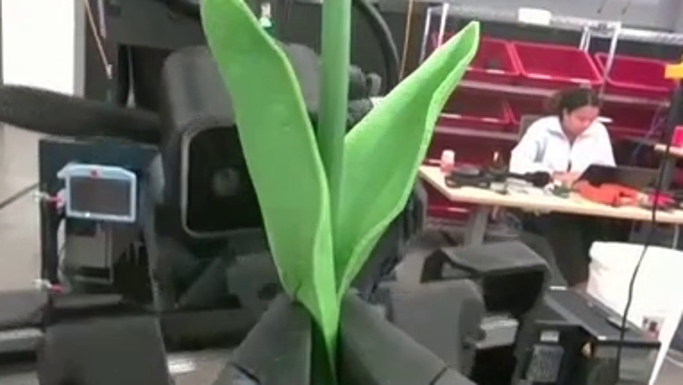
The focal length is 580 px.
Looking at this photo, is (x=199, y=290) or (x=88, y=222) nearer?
(x=199, y=290)

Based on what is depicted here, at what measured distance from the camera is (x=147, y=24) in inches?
7.74

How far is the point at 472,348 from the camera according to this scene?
0.175 meters

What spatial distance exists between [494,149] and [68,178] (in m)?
2.881

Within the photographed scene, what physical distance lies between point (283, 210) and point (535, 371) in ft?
7.376

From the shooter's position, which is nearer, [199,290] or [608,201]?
[199,290]

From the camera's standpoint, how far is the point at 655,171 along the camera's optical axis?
3.505 metres

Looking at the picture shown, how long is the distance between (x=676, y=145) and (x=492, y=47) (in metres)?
1.351

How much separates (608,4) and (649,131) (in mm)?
1038

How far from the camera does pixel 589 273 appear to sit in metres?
2.914

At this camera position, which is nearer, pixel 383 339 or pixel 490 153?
pixel 383 339

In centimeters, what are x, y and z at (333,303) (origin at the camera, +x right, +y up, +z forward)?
(-0.2, -1.8, 9.3)

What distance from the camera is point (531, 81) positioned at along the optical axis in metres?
4.271

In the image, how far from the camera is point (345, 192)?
10.7 cm

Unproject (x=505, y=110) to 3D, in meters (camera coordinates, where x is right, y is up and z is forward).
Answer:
(1.112, 0.565, 4.211)

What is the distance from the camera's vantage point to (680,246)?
3.354 m

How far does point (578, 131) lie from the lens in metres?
3.424
